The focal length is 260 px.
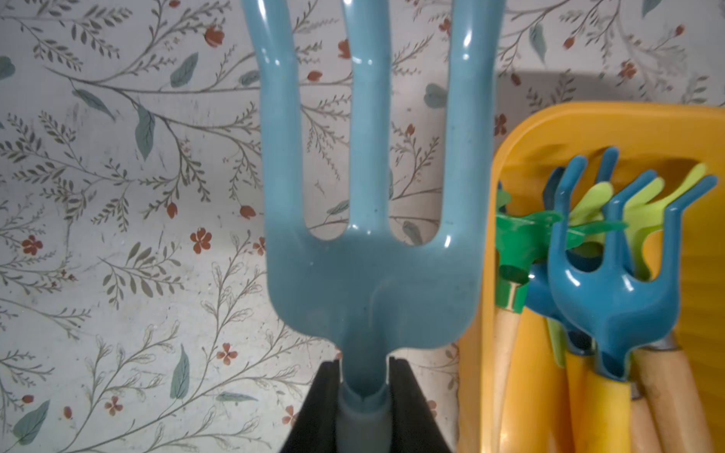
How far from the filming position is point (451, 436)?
7.08 inches

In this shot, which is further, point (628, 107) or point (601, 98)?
point (601, 98)

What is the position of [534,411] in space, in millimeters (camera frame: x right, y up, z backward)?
(118, -118, -178)

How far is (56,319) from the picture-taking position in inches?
7.41

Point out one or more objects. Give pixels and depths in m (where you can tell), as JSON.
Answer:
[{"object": "storage box", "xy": [591, 115], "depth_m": 0.133}, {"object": "pale blue hand rake", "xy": [372, 276]}]

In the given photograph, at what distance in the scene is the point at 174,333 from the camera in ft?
0.614

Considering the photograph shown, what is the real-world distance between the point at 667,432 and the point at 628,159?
0.158 metres

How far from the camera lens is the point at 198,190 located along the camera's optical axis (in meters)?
0.195

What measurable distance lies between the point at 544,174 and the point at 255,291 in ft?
0.735

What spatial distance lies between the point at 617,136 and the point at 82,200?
1.188 feet

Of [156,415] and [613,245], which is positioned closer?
[613,245]

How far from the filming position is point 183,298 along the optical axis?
0.619 feet

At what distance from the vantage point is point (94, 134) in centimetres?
19.8

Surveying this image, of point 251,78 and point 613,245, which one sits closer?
point 613,245

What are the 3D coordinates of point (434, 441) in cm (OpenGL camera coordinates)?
(1.7, -4.7, -6.0)

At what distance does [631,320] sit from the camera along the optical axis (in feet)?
0.497

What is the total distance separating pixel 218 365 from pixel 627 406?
0.826ft

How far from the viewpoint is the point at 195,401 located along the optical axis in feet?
0.602
